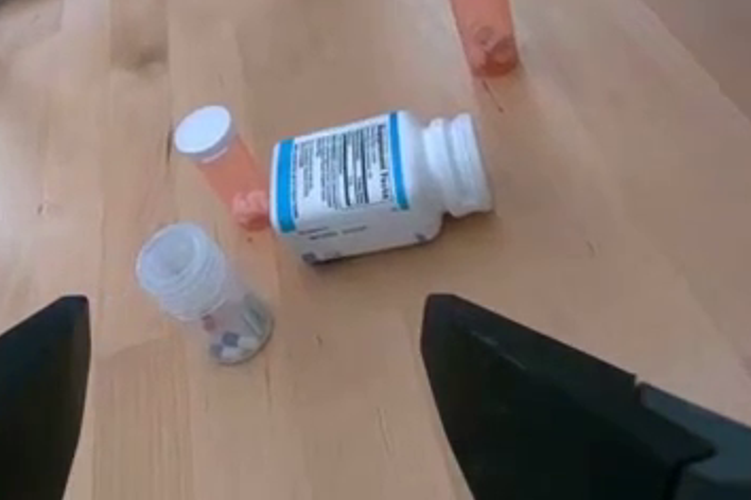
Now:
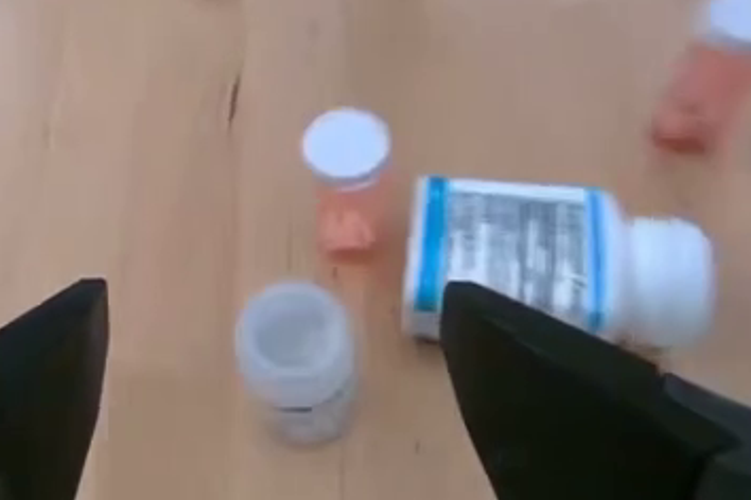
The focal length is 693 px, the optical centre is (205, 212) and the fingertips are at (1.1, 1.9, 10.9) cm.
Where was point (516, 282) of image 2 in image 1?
[342, 189]
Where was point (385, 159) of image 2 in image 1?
[230, 130]
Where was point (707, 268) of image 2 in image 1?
[474, 140]
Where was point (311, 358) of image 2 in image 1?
[184, 267]
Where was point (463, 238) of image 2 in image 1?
[304, 171]
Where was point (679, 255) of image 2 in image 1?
[454, 137]
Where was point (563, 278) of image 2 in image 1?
[372, 175]
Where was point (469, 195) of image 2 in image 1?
[307, 143]
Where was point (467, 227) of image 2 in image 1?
[306, 164]
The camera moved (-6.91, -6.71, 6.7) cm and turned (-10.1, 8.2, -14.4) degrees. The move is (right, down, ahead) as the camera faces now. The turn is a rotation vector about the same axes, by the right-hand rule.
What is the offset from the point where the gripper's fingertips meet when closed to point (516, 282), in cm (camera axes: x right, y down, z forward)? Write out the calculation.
Same point in image 1: (342, 189)
Lens distortion: small
With the camera's turn undone = (342, 189) rotated by (10.1, -8.2, 14.4) degrees = (260, 90)
Shift in x = 260 - 516 = -256 px
Pixels from centre = 260 - 205 = 55 px
Depth = (focal length * move right - pixels from centre * move ahead) / shift = (693 * (-6.91) - 55 * 6.7) / (-256) = (-4788.63 - 368.5) / (-256) = -5157.13 / (-256) = 20.1 cm
Right of the camera = (x - centre x) * depth / focal length = (516 - 205) * 20.1 / 693 = 9.0 cm
Down from the camera = (y - centre y) * depth / focal length = (282 - 212) * 20.1 / 693 = 2.0 cm
Offset = (right, down, depth) - fingertips = (9.0, 2.0, 20.1) - (1.1, 1.9, 10.9) = (7.9, 0.1, 9.2) cm
If I closed now, would that point be between the fingertips? no
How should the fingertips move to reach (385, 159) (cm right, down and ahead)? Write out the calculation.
Same point in image 1: (230, 130)
Lens distortion: small
With the camera's turn undone = (230, 130) rotated by (10.1, -8.2, 14.4) degrees = (167, -1)
Shift in x = 167 - 385 = -218 px
Pixels from centre = 167 - 205 = -38 px
Depth = (focal length * move right - pixels from centre * move ahead) / shift = (693 * (-6.91) - (-38) * 6.7) / (-218) = (-4788.63 - (-254.6)) / (-218) = -4534.03 / (-218) = 20.8 cm
Right of the camera = (x - centre x) * depth / focal length = (385 - 205) * 20.8 / 693 = 5.4 cm
Down from the camera = (y - centre y) * depth / focal length = (159 - 212) * 20.8 / 693 = -1.6 cm
Offset = (right, down, depth) - fingertips = (5.4, -1.6, 20.8) - (1.1, 1.9, 10.9) = (4.3, -3.5, 9.9) cm
If I closed now, would that point be between the fingertips? no
